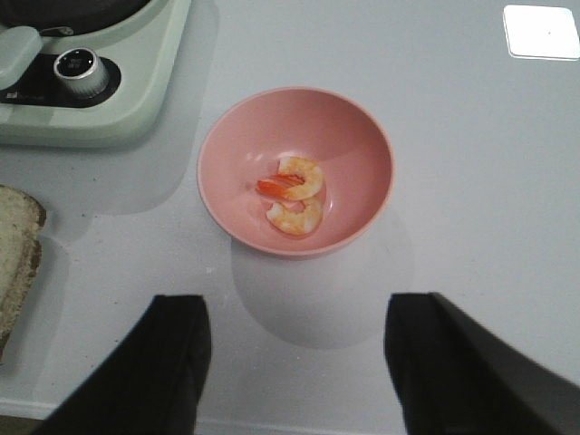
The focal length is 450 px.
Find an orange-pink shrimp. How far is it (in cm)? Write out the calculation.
Position in the image: (299, 180)
Opposite edges: (269, 178), (323, 178)
Span in the image = 323 - 269 = 54 px
True span ≈ 4.3 cm
Distance from the camera = focal length × true span / span in the image = 450 × 4.3 / 54 = 35.8 cm
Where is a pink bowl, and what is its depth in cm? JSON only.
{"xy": [314, 124], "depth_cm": 34.8}
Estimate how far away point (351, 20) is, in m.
0.449
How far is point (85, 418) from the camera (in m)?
0.070
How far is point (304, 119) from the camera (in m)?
0.347
